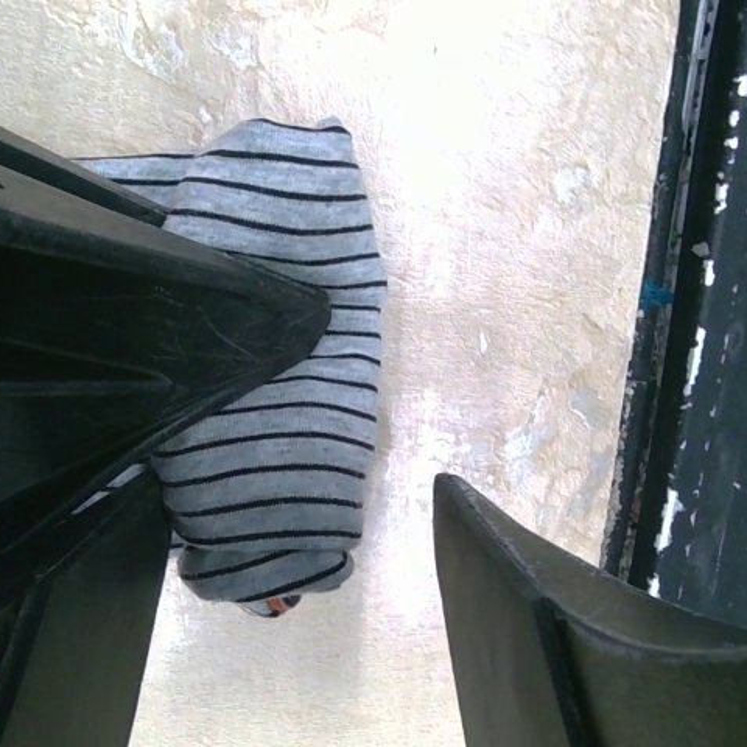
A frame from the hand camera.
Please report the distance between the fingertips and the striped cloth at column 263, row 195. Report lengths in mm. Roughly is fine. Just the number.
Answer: 63
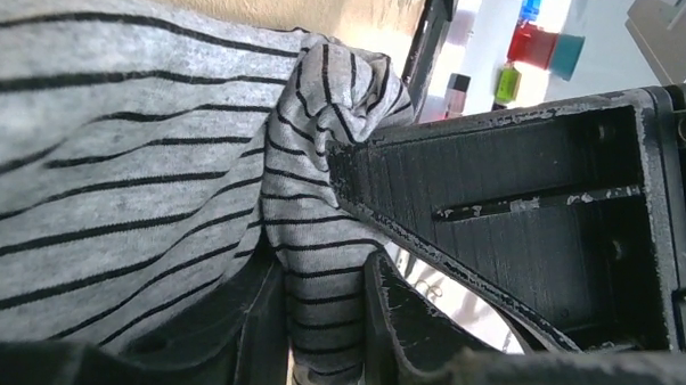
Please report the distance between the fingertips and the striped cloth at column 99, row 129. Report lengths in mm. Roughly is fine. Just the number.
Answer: 92
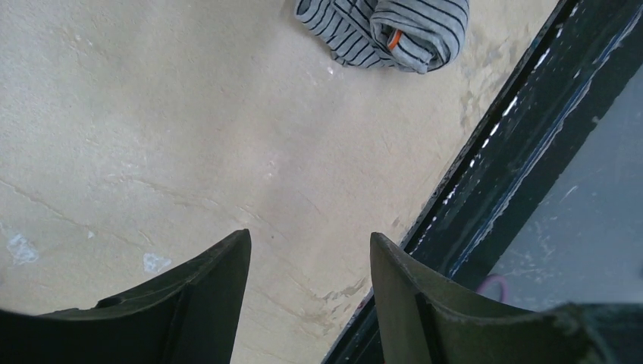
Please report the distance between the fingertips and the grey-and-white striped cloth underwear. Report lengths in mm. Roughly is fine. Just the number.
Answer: 121
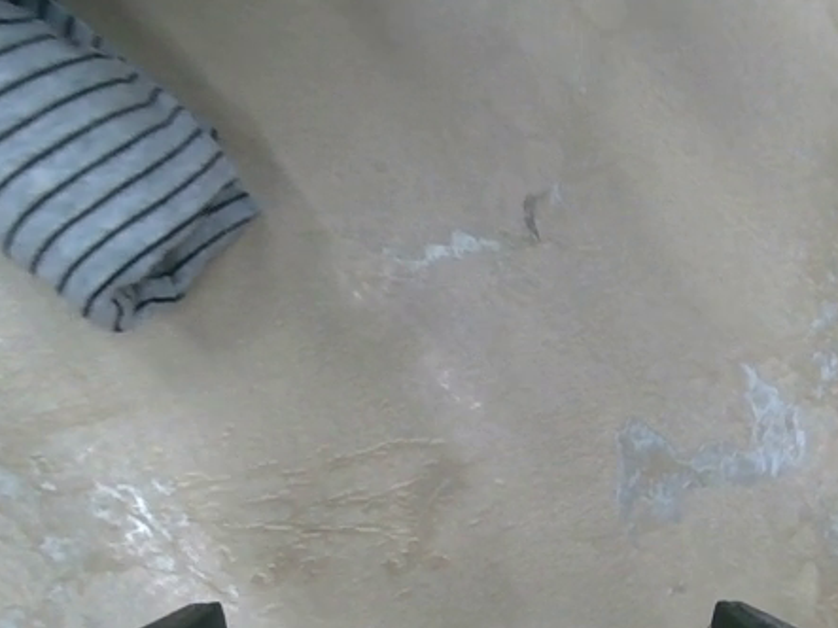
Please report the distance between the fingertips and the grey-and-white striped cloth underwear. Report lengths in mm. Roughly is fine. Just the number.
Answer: 125
